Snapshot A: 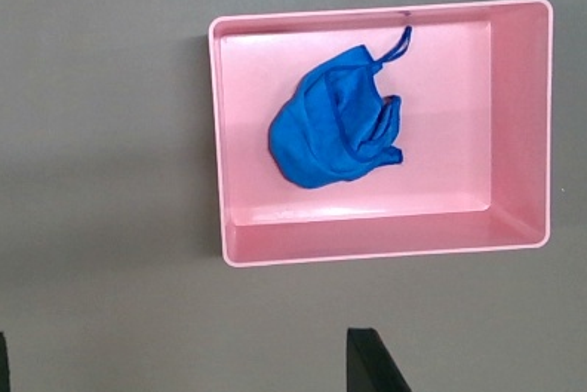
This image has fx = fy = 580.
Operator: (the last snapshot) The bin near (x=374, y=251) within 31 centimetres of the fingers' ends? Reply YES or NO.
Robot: NO
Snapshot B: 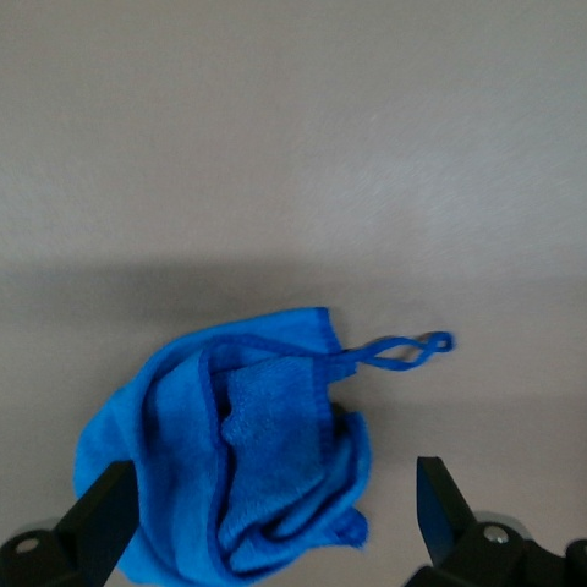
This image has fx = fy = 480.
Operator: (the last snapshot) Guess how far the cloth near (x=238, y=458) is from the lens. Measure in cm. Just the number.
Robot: 18.4
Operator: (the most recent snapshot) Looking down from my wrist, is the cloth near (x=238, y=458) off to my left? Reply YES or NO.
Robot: YES
